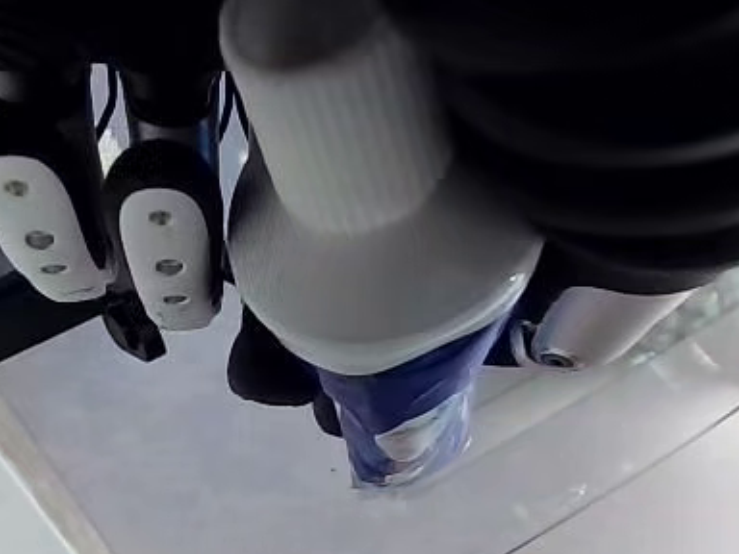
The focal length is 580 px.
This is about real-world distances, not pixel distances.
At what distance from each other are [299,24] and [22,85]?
0.047m

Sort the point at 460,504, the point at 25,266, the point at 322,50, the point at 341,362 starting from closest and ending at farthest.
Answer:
1. the point at 322,50
2. the point at 341,362
3. the point at 25,266
4. the point at 460,504

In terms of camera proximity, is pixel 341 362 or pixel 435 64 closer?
pixel 435 64

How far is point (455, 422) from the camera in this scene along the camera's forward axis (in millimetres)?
100

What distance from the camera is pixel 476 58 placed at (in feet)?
0.171

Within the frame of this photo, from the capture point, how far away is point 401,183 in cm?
6.5

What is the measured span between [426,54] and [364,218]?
1.9 centimetres

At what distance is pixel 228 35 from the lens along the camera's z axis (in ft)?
0.198

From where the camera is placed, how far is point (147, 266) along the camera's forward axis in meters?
0.104

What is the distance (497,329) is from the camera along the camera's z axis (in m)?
0.082

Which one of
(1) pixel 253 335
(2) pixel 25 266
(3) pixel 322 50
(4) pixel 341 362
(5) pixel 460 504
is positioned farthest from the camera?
(5) pixel 460 504

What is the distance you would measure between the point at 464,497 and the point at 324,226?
723 mm

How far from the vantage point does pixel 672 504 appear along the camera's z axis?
0.910m

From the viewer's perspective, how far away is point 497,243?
0.229 ft

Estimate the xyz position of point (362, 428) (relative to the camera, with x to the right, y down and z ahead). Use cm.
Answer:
(-0.1, 2.5, 9.4)

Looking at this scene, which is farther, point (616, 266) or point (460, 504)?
point (460, 504)

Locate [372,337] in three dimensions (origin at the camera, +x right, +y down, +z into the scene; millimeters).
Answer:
(0, 8, 76)

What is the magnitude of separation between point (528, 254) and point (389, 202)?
1.8 cm

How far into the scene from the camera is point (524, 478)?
2.520 feet

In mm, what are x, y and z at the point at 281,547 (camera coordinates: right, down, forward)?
(-92, 284, 571)

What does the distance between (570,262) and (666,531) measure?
1.033 metres

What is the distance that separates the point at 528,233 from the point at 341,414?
0.143 ft

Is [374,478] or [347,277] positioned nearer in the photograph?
[347,277]
